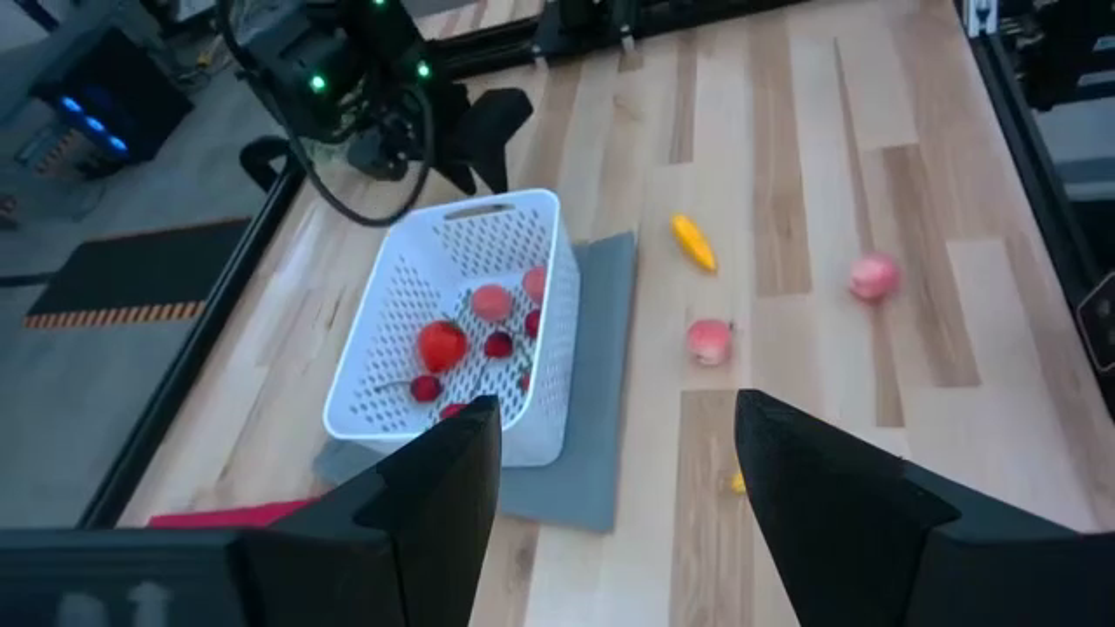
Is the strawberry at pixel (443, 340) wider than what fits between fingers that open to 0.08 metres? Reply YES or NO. NO
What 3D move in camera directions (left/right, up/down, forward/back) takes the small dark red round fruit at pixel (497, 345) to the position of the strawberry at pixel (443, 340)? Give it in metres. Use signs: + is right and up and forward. -0.043, +0.004, +0.005
